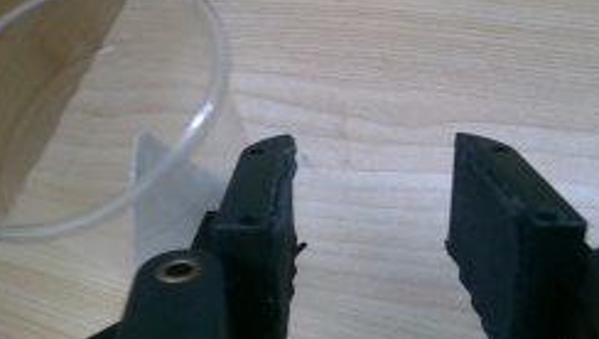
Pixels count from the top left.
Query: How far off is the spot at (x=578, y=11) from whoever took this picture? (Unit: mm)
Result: 214 mm, roughly.
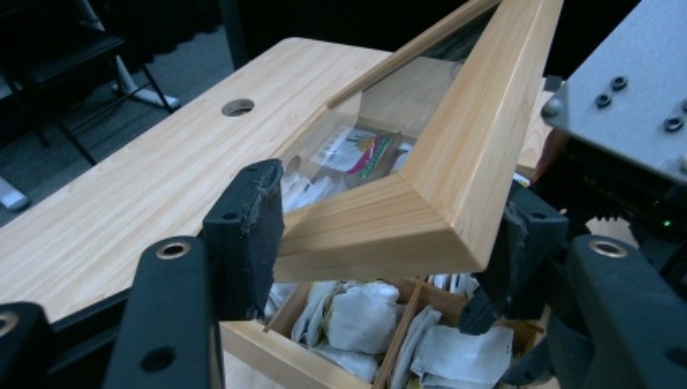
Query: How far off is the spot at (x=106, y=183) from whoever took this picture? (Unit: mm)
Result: 423 mm, roughly.
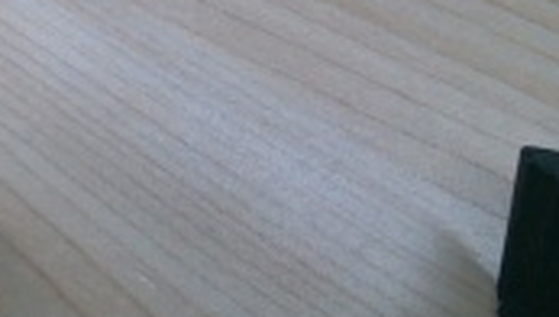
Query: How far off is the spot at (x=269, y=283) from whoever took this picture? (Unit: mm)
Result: 104 mm, roughly.
